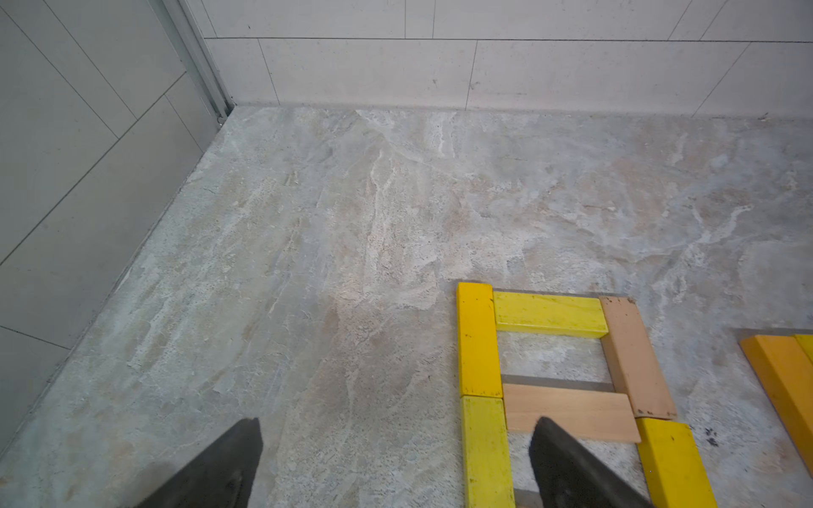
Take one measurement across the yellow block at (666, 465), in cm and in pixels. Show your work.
Physical span ≈ 3.6 cm
Edge pixels: (644, 472), (699, 456)
Span in the image = √((699 − 644)² + (472 − 456)²) = 57 px
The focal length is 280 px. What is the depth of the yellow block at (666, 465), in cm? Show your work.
Depth = focal length × physical span ÷ span in the image = 280 × 3.6 ÷ 57 = 17.7 cm
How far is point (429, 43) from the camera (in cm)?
38.7
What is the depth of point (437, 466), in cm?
19.5
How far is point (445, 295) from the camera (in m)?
0.264
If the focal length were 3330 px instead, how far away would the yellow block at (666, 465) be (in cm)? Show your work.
Depth = focal length × physical span ÷ span in the image = 3330 × 3.6 ÷ 57 = 210.3 cm
